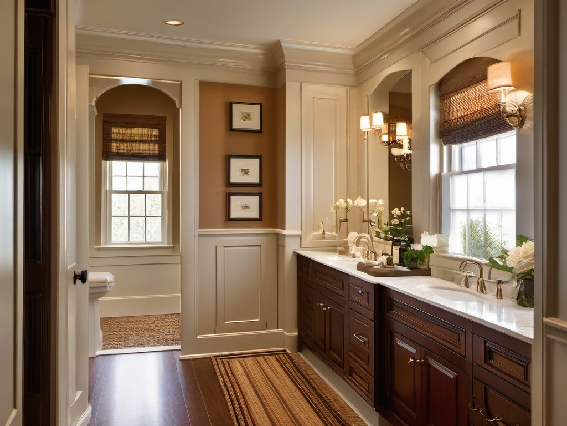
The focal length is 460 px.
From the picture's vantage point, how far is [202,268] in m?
4.13

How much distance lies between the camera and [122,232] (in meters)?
5.53

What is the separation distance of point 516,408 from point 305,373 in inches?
83.5

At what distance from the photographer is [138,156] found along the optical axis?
17.9ft

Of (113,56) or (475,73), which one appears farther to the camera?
(113,56)

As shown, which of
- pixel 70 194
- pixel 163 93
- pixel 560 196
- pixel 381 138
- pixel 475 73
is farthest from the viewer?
pixel 163 93

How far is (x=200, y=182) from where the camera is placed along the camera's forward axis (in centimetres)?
411

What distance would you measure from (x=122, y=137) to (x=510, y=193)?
4330mm

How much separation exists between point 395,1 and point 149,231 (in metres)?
3.85

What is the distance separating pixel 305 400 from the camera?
10.3 feet

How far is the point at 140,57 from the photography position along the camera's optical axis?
12.9ft

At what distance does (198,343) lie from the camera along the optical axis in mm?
4090

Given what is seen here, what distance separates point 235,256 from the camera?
423 centimetres

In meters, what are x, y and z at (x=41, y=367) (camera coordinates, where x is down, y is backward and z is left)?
(0.70, -2.06, 1.09)

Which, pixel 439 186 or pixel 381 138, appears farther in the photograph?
pixel 381 138

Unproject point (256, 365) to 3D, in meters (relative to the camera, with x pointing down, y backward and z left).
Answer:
(1.28, -3.82, 0.23)

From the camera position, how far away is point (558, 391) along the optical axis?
1.39 meters

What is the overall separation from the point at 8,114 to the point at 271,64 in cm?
353

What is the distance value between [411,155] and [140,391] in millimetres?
2635

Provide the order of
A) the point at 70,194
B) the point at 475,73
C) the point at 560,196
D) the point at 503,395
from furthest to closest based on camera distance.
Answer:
the point at 475,73 → the point at 70,194 → the point at 503,395 → the point at 560,196

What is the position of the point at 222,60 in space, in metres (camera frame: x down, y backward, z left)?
(-1.37, -4.11, 0.55)

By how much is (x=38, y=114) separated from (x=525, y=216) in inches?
94.4

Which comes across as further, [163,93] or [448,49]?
[163,93]
